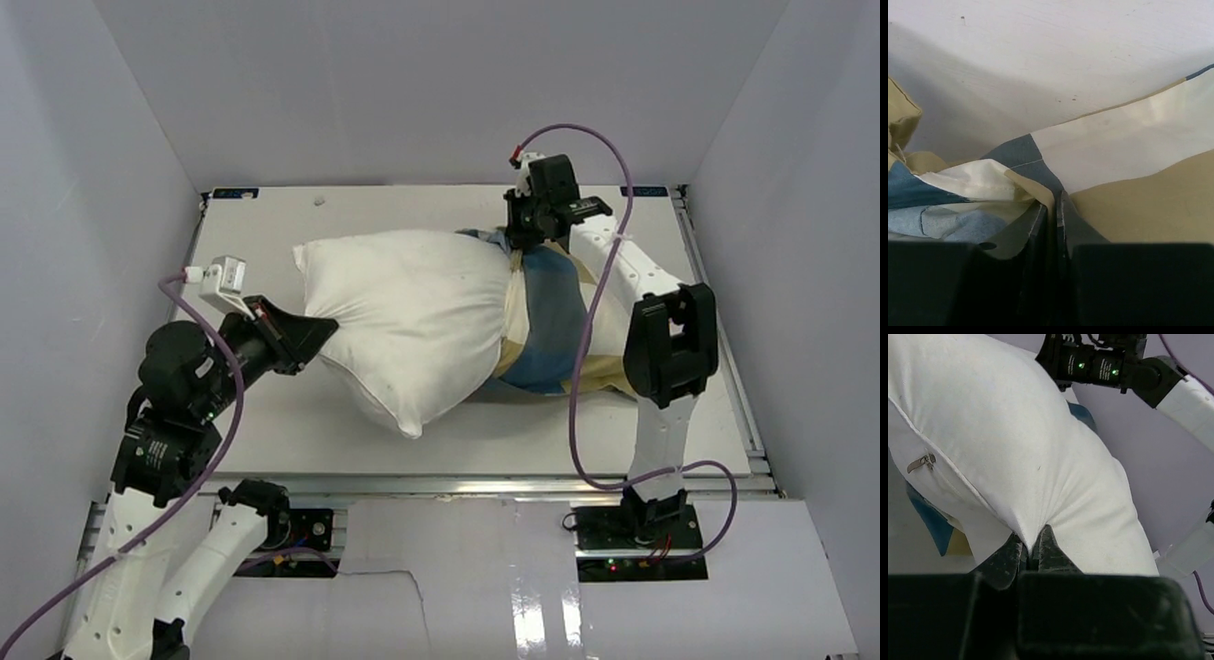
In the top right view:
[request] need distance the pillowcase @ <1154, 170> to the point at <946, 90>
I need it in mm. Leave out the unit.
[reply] 240
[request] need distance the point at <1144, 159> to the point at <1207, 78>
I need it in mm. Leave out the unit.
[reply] 94
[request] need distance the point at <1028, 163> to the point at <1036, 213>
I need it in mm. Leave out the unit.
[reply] 154
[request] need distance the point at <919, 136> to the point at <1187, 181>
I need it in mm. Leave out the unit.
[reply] 292
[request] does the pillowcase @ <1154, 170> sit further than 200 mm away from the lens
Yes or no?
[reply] yes
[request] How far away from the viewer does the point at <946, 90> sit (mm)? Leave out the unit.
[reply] 306
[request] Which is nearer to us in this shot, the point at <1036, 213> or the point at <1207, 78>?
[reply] point at <1036, 213>
